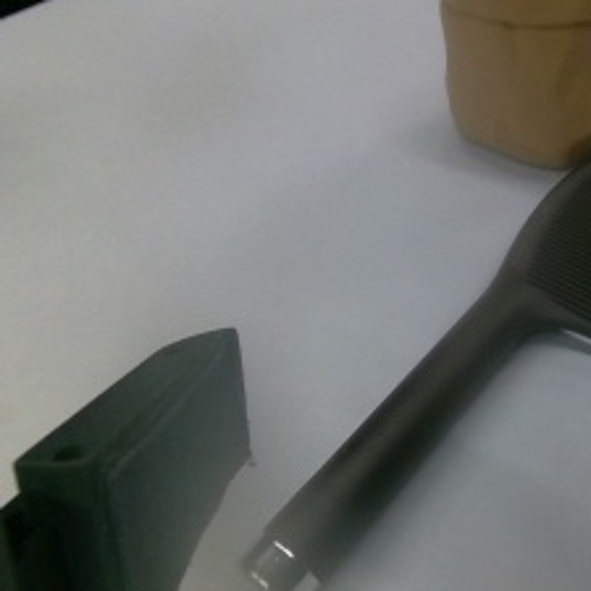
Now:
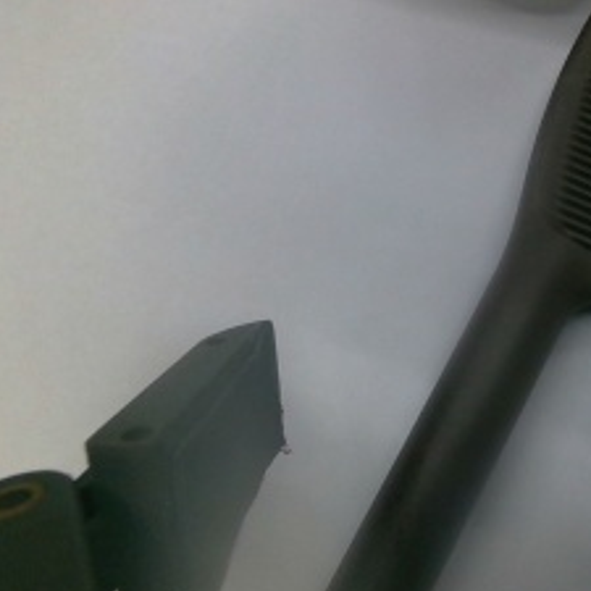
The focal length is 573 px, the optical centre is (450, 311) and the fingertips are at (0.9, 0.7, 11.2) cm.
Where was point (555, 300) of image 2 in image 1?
[511, 328]
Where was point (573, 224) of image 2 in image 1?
[539, 278]
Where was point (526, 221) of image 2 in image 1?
[505, 274]
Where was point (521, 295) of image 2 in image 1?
[487, 321]
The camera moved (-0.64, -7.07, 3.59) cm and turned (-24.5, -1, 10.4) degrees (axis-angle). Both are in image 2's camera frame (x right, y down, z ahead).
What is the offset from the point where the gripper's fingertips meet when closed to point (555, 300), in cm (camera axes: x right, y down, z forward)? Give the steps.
Same point in image 1: (511, 328)
Lens distortion: small
Corrected for the turn = (511, 328) rotated by (24.5, 1, -10.4) degrees = (505, 57)
Disparity in y = 57 - 300 = -243 px
Pixels from centre = 57 - 311 = -254 px
Depth = (focal length * move down - pixels from centre * move ahead) / disparity = (573 * (-7.07) - (-254) * 3.59) / (-243) = (-4051.11 - (-911.86)) / (-243) = -3139.25 / (-243) = 12.9 cm
Right of the camera = (x - centre x) * depth / focal length = (555 - 450) * 12.9 / 573 = 2.4 cm
Down from the camera = (y - centre y) * depth / focal length = (300 - 311) * 12.9 / 573 = -0.2 cm
From the fingertips = (right, down, depth) - fingertips = (2.4, -0.2, 12.9) - (0.9, 0.7, 11.2) = (1.5, -0.9, 1.7) cm
Is that point where the fingertips would close? no
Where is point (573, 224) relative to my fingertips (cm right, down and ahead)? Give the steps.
Same point in image 1: (539, 278)
Lens distortion: small
Corrected for the turn = (539, 278) rotated by (24.5, 1, -10.4) degrees = (529, -10)
Disparity in y = -10 - 224 = -234 px
Pixels from centre = -10 - 311 = -321 px
Depth = (focal length * move down - pixels from centre * move ahead) / disparity = (573 * (-7.07) - (-321) * 3.59) / (-234) = (-4051.11 - (-1152.39)) / (-234) = -2898.72 / (-234) = 12.4 cm
Right of the camera = (x - centre x) * depth / focal length = (573 - 450) * 12.4 / 573 = 2.7 cm
Down from the camera = (y - centre y) * depth / focal length = (224 - 311) * 12.4 / 573 = -1.9 cm
From the fingertips = (right, down, depth) - fingertips = (2.7, -1.9, 12.4) - (0.9, 0.7, 11.2) = (1.8, -2.6, 1.2) cm
Is that point where the fingertips would close? no
